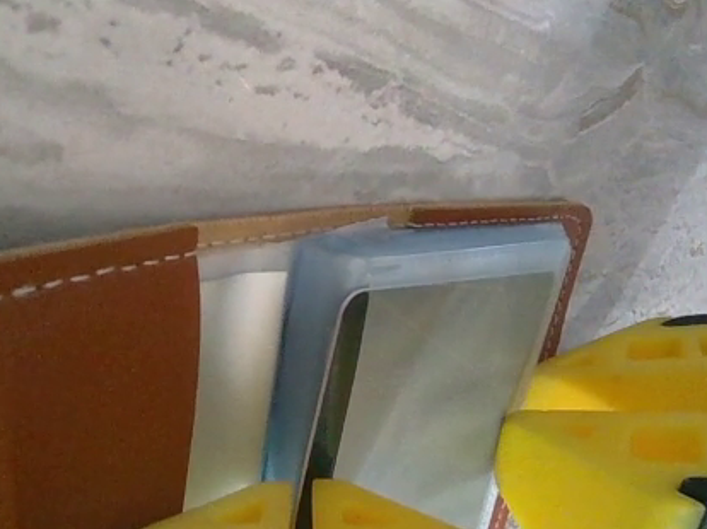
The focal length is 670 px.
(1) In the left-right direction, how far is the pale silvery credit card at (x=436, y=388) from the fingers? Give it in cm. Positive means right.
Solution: 2.1
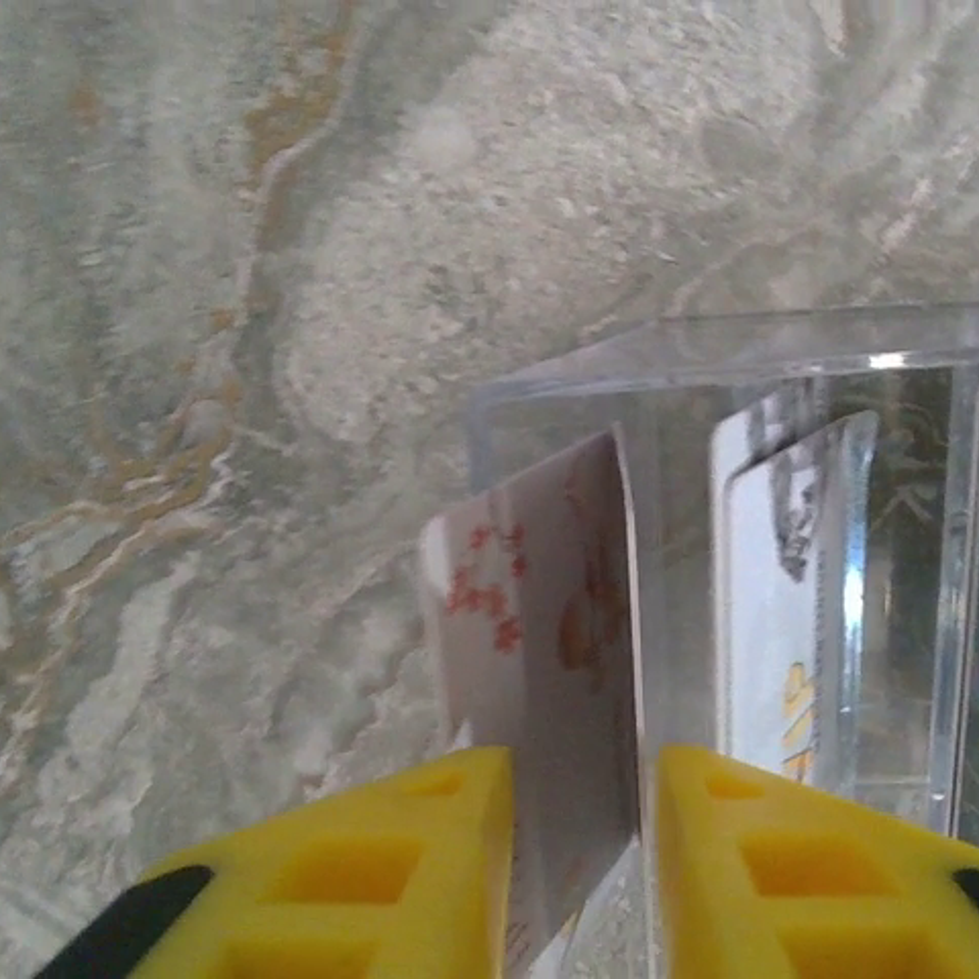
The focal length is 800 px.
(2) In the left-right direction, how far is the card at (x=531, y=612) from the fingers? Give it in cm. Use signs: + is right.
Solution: -0.7
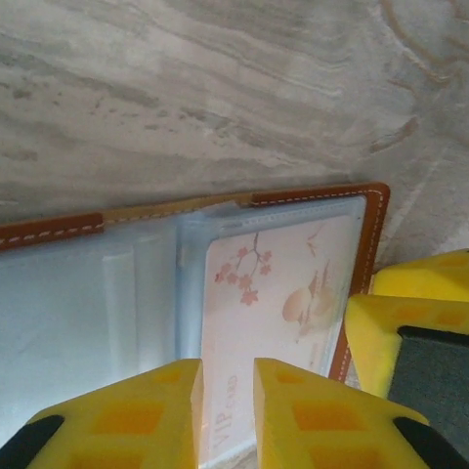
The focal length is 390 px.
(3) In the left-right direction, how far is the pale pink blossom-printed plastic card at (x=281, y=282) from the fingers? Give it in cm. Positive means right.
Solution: 1.7
